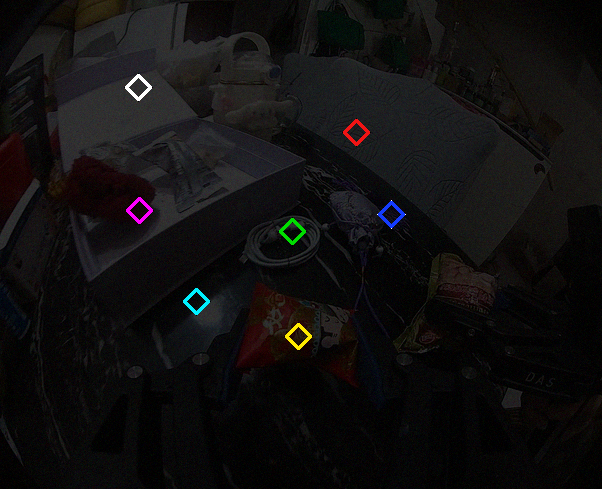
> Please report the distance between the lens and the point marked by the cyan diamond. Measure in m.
0.166 m
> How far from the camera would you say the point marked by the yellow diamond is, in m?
0.091 m
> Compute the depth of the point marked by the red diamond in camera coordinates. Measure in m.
0.482 m
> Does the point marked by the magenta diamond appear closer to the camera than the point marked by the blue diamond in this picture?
yep
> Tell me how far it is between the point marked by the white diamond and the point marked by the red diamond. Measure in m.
0.483 m
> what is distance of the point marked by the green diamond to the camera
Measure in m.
0.234 m
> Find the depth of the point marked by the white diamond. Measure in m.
0.255 m
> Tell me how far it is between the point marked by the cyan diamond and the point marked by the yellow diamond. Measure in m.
0.110 m
